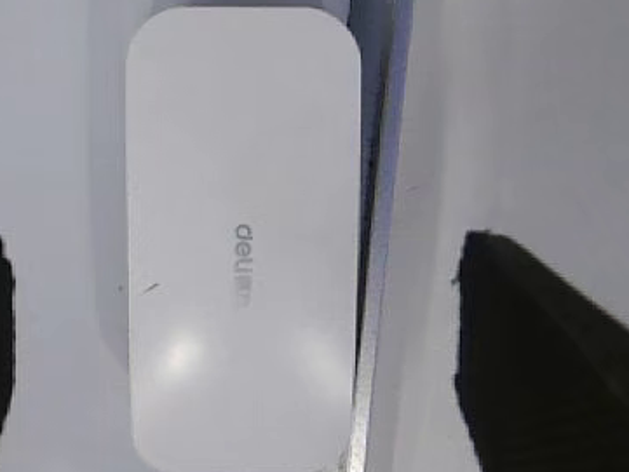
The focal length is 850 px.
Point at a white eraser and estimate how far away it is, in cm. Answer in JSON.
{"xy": [241, 94], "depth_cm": 22.5}
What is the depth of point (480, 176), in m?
0.269
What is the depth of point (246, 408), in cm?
24.3
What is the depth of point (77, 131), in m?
0.260
